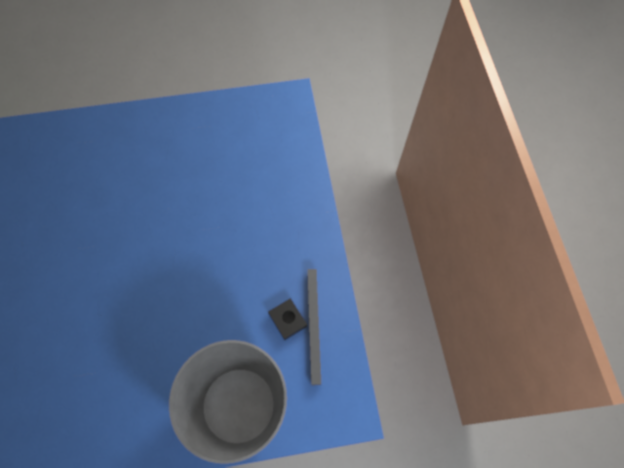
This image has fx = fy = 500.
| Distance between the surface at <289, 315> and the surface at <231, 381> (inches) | 7.3 in |
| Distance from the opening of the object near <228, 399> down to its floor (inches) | 5.9 in |
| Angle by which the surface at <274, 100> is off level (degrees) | 0 deg |
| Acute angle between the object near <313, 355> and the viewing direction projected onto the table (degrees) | 3 deg |
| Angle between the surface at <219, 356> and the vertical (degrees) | 11 deg |
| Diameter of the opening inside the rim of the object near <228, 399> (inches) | 8.0 in |
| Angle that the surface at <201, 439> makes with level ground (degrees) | 78 deg |
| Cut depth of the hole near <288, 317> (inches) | 0.8 in |
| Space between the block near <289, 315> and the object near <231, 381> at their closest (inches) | 3.2 in |
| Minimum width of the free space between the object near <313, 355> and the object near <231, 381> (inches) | 2.9 in |
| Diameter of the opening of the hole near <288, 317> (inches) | 1.2 in |
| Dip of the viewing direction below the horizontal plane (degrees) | 67 deg |
